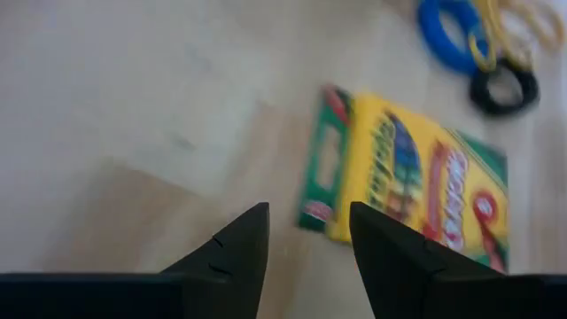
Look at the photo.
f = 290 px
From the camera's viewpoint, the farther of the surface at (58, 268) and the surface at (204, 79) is the surface at (204, 79).
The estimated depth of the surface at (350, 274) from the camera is 126 mm.
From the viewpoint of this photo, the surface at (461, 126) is 169 mm away.
